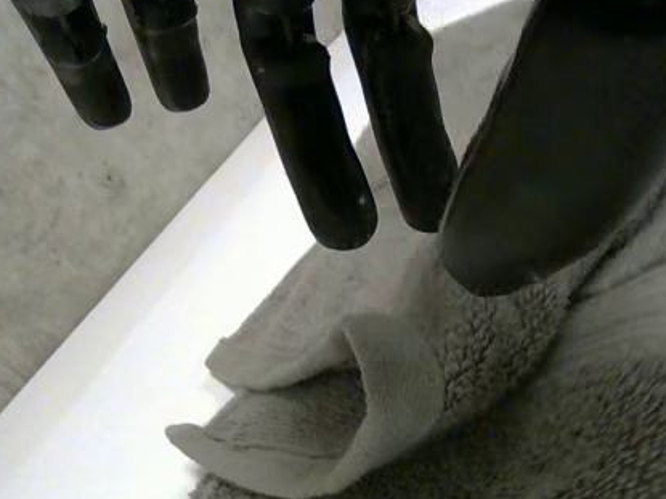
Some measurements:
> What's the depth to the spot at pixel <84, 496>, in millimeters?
336mm
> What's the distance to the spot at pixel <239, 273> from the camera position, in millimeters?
448mm
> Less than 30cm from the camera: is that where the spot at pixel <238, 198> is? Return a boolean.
false
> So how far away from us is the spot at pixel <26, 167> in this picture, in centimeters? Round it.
63cm
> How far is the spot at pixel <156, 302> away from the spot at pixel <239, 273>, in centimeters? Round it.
11cm
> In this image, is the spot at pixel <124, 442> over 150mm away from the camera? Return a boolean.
true
